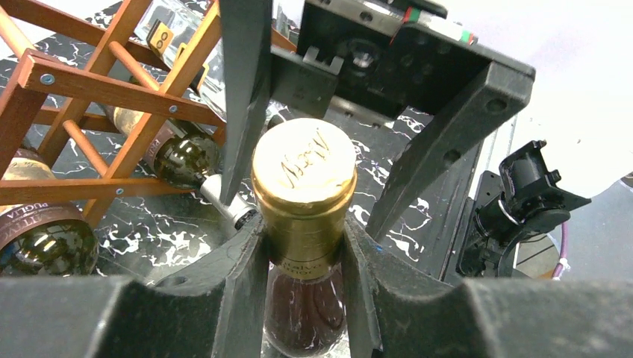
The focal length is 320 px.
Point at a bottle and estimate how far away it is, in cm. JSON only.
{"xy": [304, 169], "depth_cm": 9.4}
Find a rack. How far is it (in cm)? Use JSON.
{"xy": [42, 76], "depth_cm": 20.6}
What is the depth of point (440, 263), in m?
0.436
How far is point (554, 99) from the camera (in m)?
0.582
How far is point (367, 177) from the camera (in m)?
0.491
